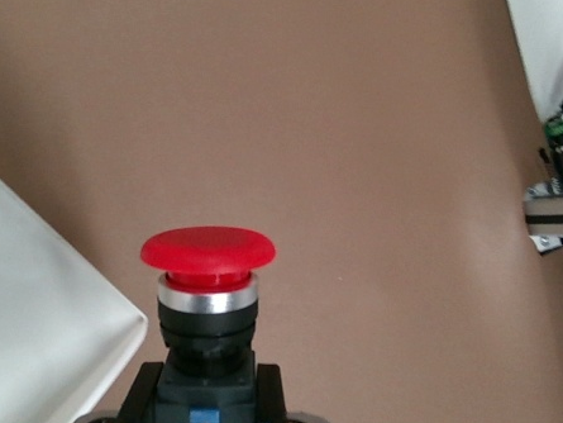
Estimate the camera's range to the red button @ (204,258). A rough figure will do.
Answer:
Approximately 0.13 m.
how long is the thing, the red button @ (204,258)
A rough figure will do.
Answer:
Maybe 0.04 m.
